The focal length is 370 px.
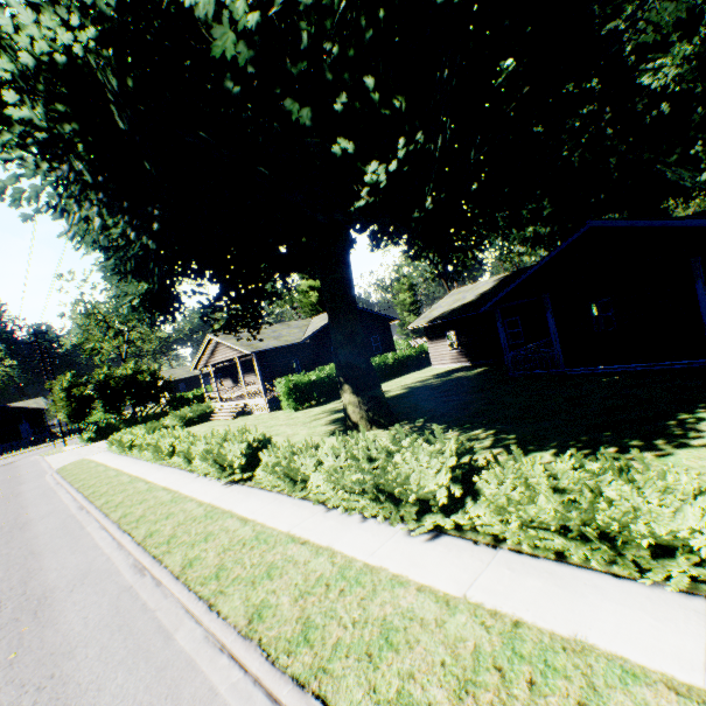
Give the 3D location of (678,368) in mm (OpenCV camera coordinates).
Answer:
(11339, 527, 13007)

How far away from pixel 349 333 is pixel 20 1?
11992mm

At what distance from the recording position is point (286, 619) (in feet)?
16.4

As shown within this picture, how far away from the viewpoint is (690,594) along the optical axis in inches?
155

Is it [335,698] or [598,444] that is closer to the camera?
[335,698]

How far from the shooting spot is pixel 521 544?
5394 millimetres

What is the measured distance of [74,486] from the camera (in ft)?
56.0

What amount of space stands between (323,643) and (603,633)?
3.04 metres

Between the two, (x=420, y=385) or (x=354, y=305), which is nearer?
(x=354, y=305)

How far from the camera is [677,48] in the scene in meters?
18.2

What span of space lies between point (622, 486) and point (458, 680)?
2.98 metres

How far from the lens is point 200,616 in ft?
18.2

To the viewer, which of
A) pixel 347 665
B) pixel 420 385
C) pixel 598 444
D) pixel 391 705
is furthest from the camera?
pixel 420 385

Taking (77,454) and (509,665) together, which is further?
(77,454)

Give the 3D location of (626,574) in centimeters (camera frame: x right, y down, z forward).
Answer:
(324, 263, 439)

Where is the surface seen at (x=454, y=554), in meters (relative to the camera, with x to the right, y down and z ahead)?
(1.52, 3.01, 5.53)

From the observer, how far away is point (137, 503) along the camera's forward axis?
12.0m

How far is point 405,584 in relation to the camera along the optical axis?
5.14m

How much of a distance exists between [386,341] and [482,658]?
107 feet

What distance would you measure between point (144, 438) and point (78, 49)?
59.1ft

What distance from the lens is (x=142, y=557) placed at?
26.1ft

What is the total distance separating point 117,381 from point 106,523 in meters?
32.7

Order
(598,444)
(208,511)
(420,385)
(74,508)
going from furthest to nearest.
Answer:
1. (420,385)
2. (74,508)
3. (208,511)
4. (598,444)
